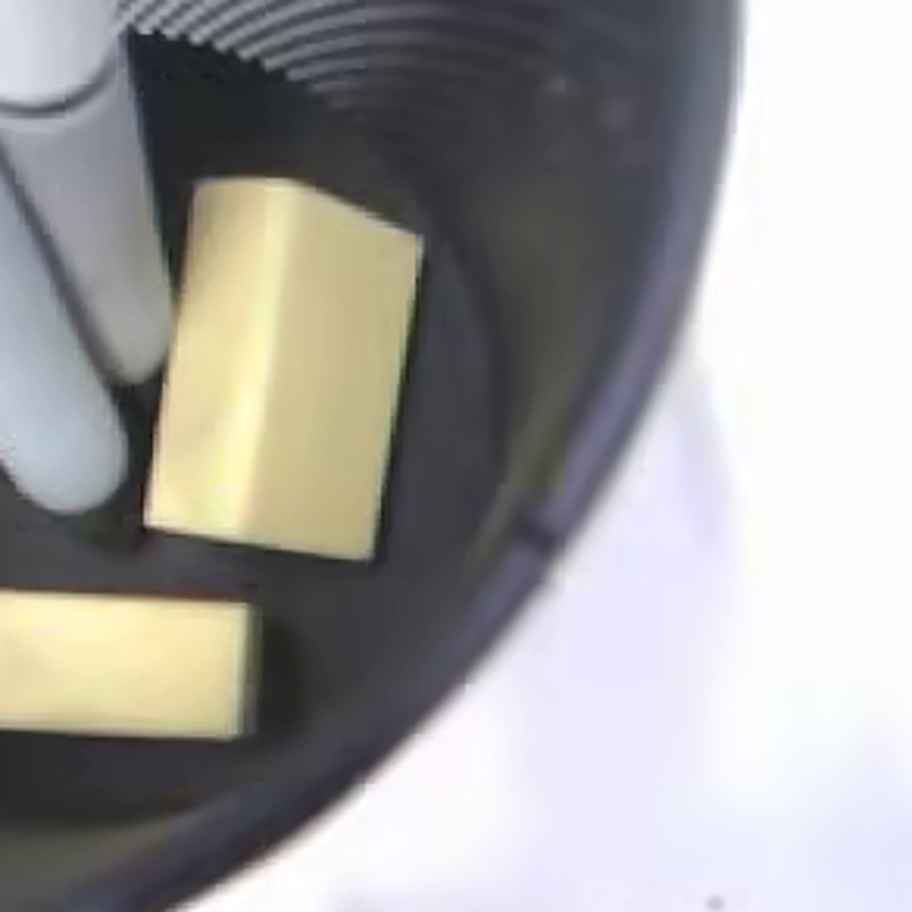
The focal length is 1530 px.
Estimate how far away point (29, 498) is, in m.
0.15
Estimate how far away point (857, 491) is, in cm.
15.6
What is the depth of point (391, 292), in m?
0.15
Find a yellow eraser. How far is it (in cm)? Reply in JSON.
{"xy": [285, 373], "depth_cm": 13.8}
